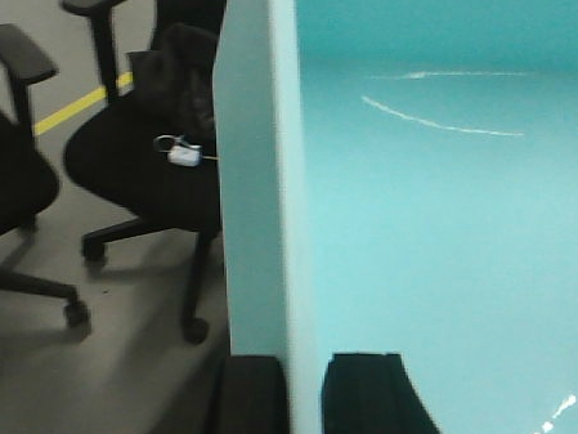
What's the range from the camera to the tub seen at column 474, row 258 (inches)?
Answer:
8.7
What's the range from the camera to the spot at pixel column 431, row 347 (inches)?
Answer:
8.2
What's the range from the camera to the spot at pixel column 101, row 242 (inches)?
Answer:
65.4
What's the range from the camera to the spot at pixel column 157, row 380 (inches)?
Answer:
56.0
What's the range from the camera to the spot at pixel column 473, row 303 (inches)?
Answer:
8.5
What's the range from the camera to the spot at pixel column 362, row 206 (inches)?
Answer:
8.8
